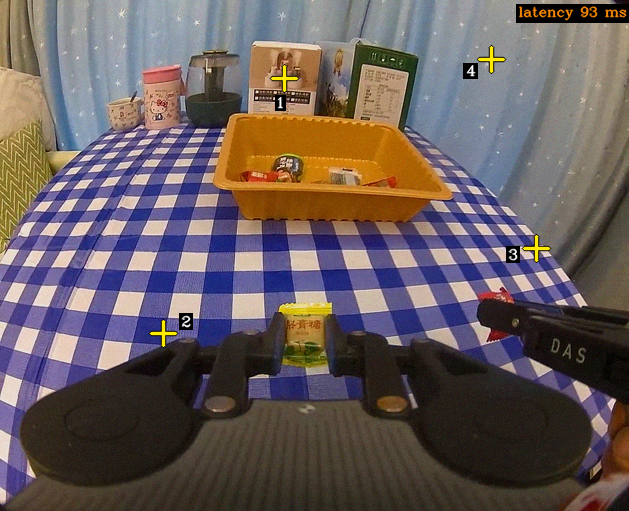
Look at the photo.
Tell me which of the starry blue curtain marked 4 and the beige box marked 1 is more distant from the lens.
The starry blue curtain

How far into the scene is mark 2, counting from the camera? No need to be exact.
Roughly 213 mm

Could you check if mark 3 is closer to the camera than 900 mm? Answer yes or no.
Yes

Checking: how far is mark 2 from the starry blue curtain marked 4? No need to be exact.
Roughly 1003 mm

